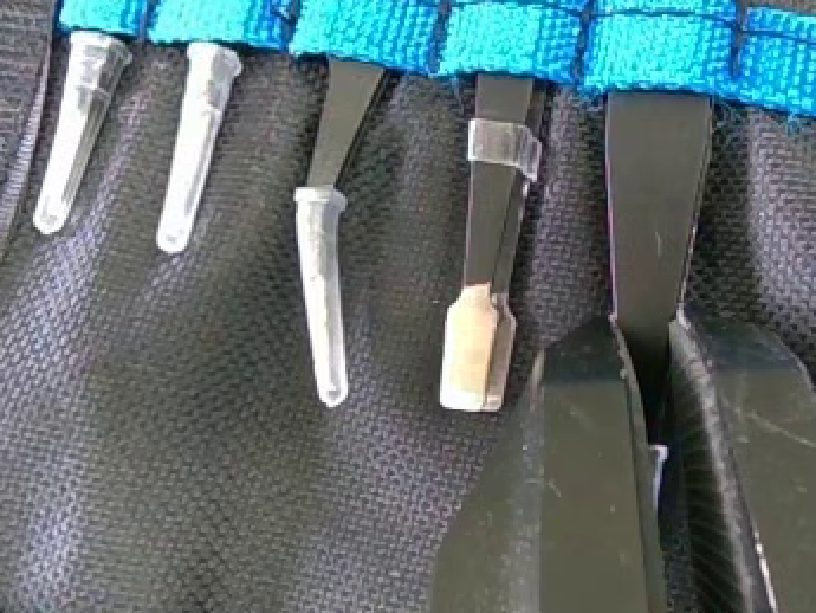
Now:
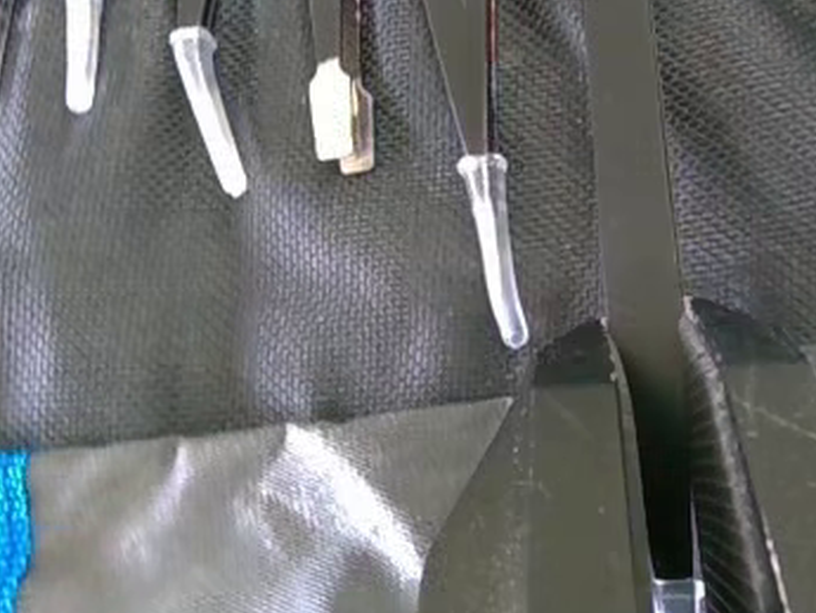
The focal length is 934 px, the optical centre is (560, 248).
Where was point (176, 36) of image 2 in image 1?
[303, 194]
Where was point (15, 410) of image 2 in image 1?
[19, 592]
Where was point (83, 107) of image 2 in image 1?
[175, 246]
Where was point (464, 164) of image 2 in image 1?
hidden
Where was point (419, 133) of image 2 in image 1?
hidden
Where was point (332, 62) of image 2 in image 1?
[483, 281]
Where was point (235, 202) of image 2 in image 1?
[328, 405]
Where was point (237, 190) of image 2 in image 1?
[334, 393]
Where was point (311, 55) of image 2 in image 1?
[458, 258]
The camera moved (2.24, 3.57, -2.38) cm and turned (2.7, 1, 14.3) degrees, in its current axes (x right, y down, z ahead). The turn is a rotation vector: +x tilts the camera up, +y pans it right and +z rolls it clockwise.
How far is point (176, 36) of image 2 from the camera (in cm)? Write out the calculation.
In image 1: (303, 194)
Lens distortion: small
Without the rotation = (303, 194) rotated by (-2.7, -1, -14.3) degrees = (286, 305)
Shift in y = 305 - 36 = 269 px
Pixels from centre = 305 - 248 = 57 px
Depth = (focal length * move down - pixels from centre * move ahead) / shift = (934 * 3.57 - 57 * (-2.38)) / 269 = (3334.38 - (-135.66)) / 269 = 3470.04 / 269 = 12.9 cm
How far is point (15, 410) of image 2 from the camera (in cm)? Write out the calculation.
In image 1: (19, 592)
Lens distortion: too large to triangulate
Depth by eye ≈ 12.1 cm
